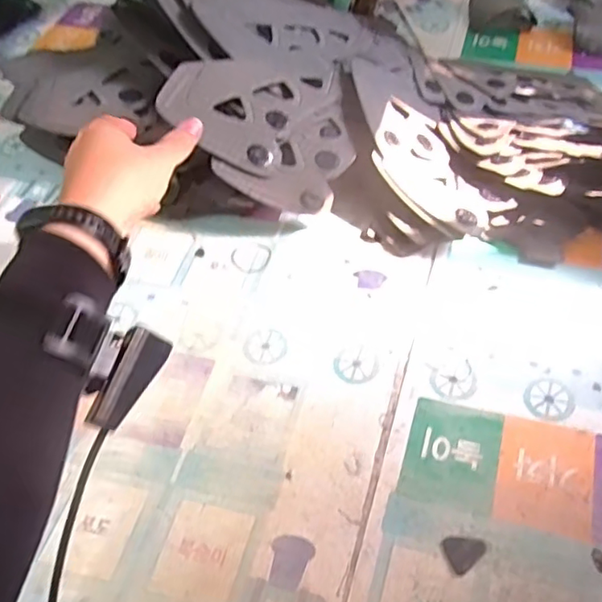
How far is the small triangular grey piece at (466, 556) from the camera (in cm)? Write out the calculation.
Edges: (440, 547), (486, 547)
Real size ≈ 3.3 cm
Size in pixels = 486 - 440 = 46 px
Focal length ≈ 580 px
Depth = focal length × real size / size in pixels = 580 × 3.3 / 46 = 41.6 cm
